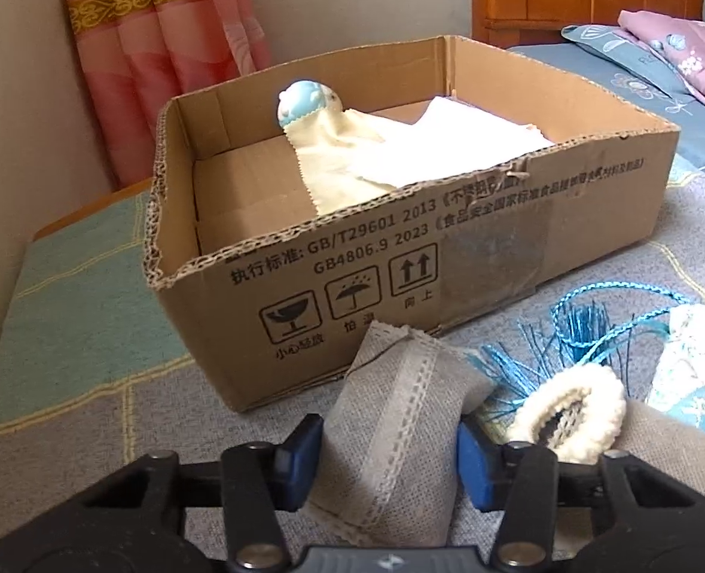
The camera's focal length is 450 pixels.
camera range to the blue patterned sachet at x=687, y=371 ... 122 mm
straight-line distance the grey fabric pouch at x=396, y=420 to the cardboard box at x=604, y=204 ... 139 mm
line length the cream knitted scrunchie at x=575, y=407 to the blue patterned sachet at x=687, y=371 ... 45 mm
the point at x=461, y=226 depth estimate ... 157 mm
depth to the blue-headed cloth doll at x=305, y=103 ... 302 mm
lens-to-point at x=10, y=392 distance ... 200 mm
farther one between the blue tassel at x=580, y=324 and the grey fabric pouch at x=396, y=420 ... the blue tassel
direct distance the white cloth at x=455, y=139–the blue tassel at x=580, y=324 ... 149 mm
